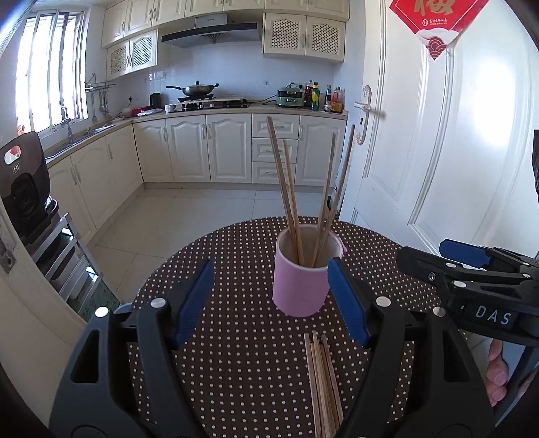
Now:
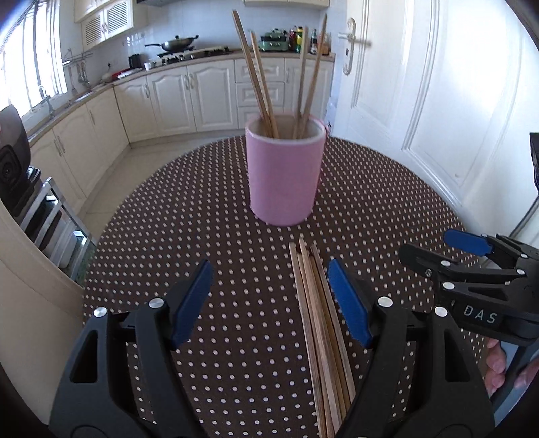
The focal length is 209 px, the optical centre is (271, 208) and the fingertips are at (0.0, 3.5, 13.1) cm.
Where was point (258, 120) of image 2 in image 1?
[285, 232]
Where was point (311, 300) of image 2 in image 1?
[319, 378]
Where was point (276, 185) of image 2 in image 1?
[298, 293]
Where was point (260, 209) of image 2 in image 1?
[281, 303]
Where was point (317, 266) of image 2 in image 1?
[325, 352]
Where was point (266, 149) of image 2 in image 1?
[293, 271]
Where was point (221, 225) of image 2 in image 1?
[248, 314]
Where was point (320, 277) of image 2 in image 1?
[327, 360]
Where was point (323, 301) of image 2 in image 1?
[328, 378]
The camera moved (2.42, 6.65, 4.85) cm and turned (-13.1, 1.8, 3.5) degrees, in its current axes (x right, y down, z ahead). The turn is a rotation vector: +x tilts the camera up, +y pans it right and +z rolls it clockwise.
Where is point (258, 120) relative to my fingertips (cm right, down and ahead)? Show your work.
Same point in image 1: (285, 232)
Lens distortion: too large to triangulate
Depth by eye ≈ 20.8 cm
Right of the camera ≈ -1.4 cm
Down from the camera ≈ -9.4 cm
From the fingertips = (right, down, depth) - fingertips = (-1.4, -9.4, 20.8) - (0.0, 3.5, 13.1) = (-1.4, -12.9, 7.7) cm
Would closing now pinch that exact spot? no
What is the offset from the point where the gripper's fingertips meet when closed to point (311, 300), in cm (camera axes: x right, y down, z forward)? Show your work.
Same point in image 1: (319, 378)
Lens distortion: too large to triangulate
Depth by eye ≈ 17.6 cm
Right of the camera ≈ 3.7 cm
Down from the camera ≈ 8.4 cm
From the fingertips = (right, down, depth) - fingertips = (3.7, 8.4, 17.6) - (0.0, 3.5, 13.1) = (3.7, 4.9, 4.5) cm
Would closing now pinch that exact spot? no
